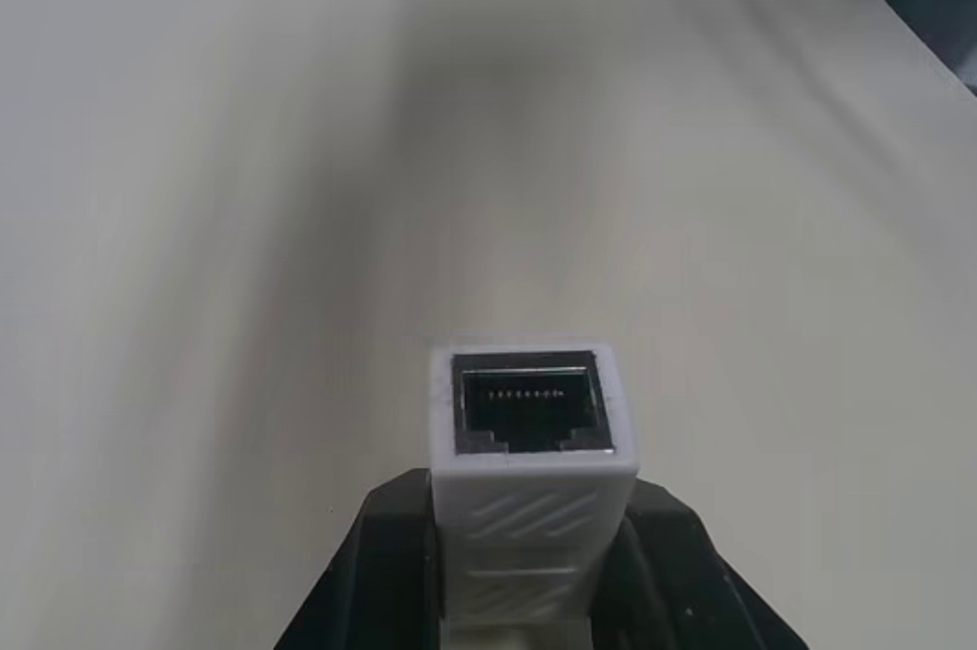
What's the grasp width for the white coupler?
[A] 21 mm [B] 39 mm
[A]
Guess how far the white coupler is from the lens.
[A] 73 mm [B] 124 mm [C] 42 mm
[A]
